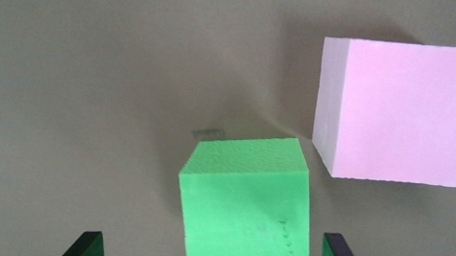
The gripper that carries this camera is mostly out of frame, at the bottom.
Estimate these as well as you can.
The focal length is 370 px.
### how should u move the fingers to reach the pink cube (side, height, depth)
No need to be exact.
Move the gripper 8cm to the right, 7cm up and 0cm forward.

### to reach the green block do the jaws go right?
Yes.

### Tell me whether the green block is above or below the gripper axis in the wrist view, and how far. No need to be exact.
Moving 3cm up aligns it.

